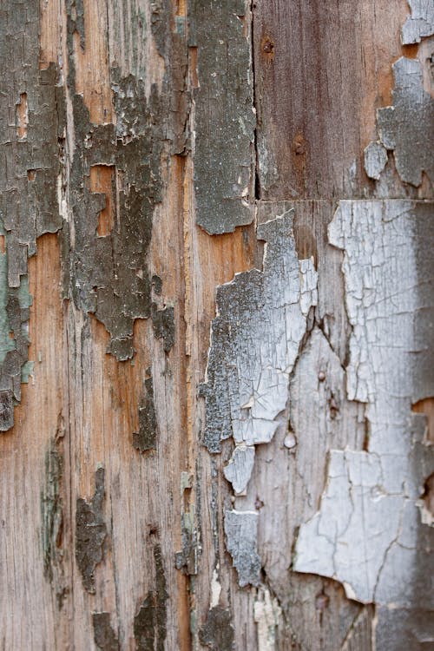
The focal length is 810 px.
Estimate how far from the lens the gray paint flake at <258, 340> is.
[A] 48cm
[B] 96cm
[C] 193cm
[D] 24cm
A
From the viewpoint of this shot, is the surface at <267, 485> under 60cm away?
[A] Yes
[B] No
A
the depth at the surface at <37, 343>?
[A] 49cm
[B] 25cm
[C] 99cm
A
